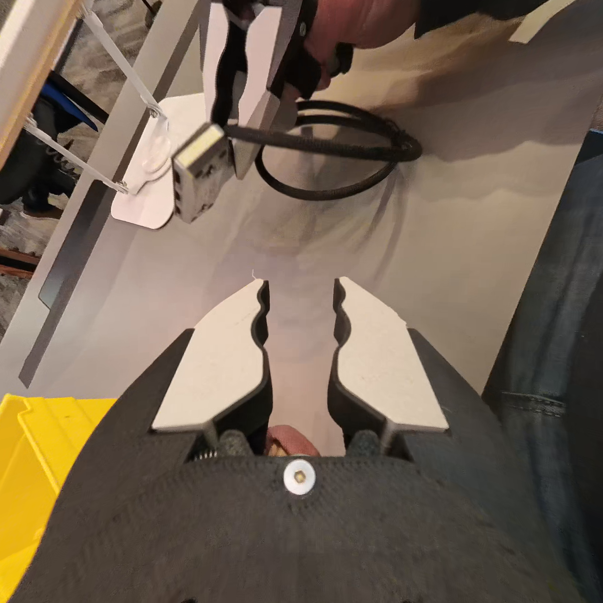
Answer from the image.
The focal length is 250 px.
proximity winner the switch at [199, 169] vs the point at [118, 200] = The switch at [199, 169]
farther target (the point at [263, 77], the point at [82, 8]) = The point at [82, 8]
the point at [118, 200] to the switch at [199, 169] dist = 38 cm
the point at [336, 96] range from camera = 28 cm
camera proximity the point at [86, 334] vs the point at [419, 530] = The point at [419, 530]
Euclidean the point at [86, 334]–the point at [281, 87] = 43 cm
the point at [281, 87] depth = 17 cm
